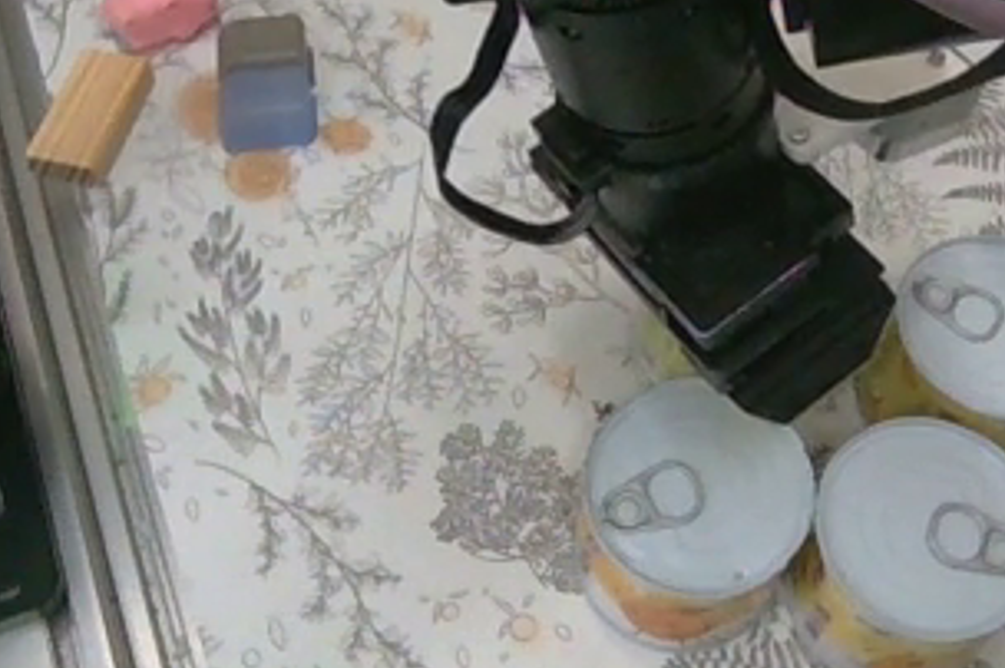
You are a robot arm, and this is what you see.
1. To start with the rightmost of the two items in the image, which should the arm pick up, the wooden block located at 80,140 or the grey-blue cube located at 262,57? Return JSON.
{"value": "the grey-blue cube"}
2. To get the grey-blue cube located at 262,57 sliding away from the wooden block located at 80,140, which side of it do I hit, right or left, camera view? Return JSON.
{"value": "left"}
